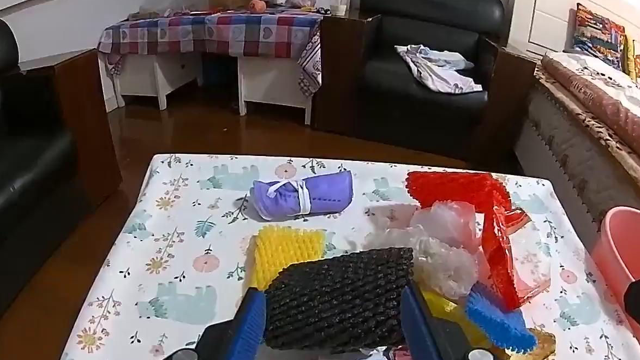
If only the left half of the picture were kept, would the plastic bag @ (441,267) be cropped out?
Yes.
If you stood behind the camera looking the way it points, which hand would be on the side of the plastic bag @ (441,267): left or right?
Right.
